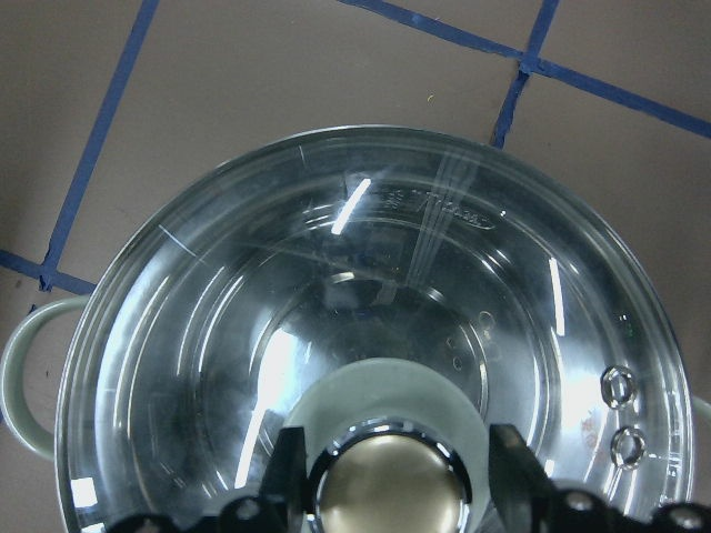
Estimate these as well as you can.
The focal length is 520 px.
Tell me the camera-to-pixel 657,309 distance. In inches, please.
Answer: 7.8 inches
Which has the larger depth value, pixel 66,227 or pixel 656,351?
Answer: pixel 66,227
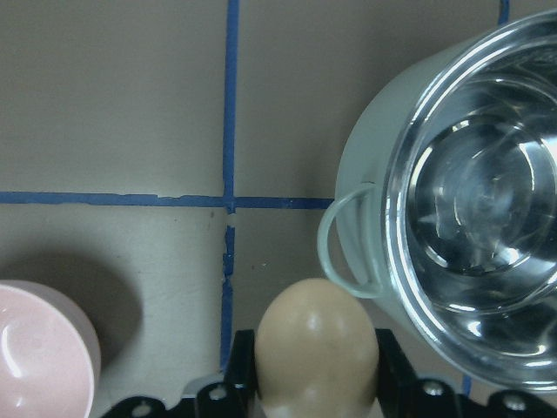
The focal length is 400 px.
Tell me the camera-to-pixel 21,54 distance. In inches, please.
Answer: 13.2 inches
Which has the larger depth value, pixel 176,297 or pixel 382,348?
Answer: pixel 176,297
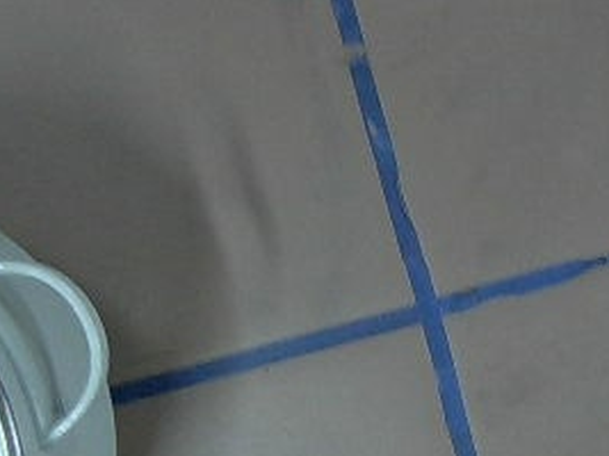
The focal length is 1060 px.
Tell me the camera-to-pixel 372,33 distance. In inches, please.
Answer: 20.0 inches
